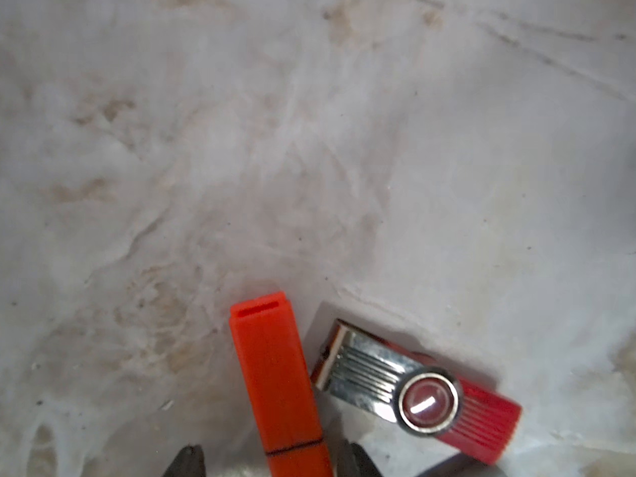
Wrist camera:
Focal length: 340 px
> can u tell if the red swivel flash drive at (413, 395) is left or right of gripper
right
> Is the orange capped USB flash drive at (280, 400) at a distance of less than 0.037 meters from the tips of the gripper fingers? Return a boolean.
true
